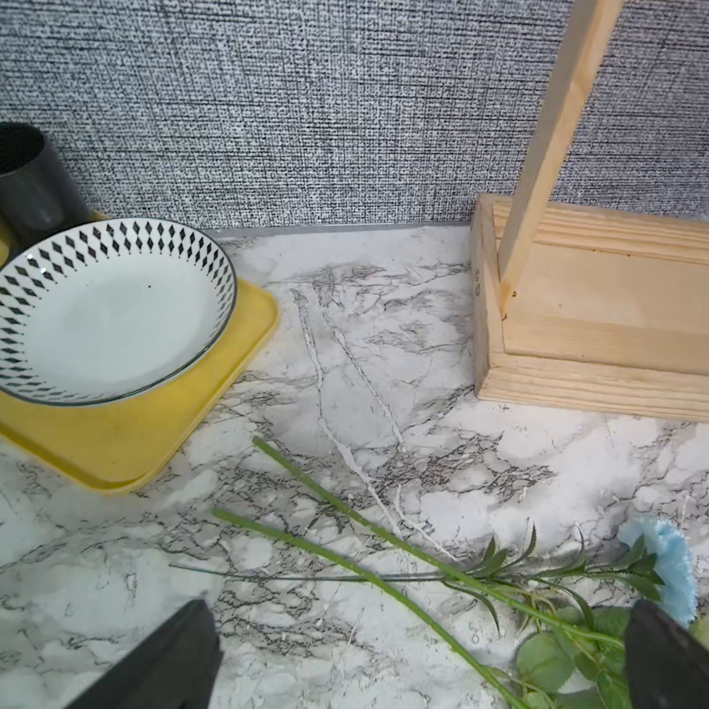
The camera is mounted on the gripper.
> Approach-axis distance from fingertips to the blue bloom, please.
About 15.0cm
> Work out how far left or right the thin green stem at (221, 513) is from the claw.
Left: 14.1cm
> how much do we shift the wrist sideways to center the fingers on the blue bloom
Right: 17.8cm
> Distance from the jaw tips to the thin green stem at (221, 513) along the approach axis?
About 17.3cm
